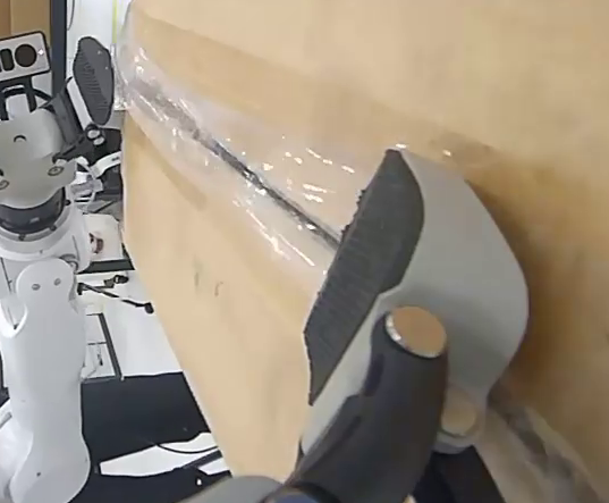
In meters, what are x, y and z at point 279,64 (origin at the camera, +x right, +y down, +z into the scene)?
(-0.006, -0.054, 0.166)

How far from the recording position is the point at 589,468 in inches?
4.29

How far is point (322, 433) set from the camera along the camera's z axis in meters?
0.08

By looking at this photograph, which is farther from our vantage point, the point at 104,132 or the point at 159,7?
the point at 104,132

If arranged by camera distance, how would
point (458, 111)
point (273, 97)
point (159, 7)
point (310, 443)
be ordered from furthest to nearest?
point (159, 7)
point (273, 97)
point (458, 111)
point (310, 443)

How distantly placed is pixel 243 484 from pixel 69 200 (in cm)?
38.9

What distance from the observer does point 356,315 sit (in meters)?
0.09

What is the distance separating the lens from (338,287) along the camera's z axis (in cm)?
9.9

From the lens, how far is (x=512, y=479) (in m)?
0.12

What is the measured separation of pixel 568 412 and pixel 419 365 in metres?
0.04

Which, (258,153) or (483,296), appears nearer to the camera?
(483,296)

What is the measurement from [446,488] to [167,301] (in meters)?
0.22

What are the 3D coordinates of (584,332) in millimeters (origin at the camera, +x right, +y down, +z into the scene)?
(42, 12, 105)

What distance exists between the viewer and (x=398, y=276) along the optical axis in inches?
3.47

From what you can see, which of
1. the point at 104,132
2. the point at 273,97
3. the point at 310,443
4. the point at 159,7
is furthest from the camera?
the point at 104,132

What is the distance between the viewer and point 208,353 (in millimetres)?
253

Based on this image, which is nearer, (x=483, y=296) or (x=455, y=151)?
(x=483, y=296)

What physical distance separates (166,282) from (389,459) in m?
0.24

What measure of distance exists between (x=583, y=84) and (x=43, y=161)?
32.1 cm

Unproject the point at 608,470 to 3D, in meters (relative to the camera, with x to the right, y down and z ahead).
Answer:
(0.044, 0.032, 0.106)

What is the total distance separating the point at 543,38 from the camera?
99 mm

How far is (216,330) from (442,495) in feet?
0.52

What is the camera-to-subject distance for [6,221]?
1.229 feet
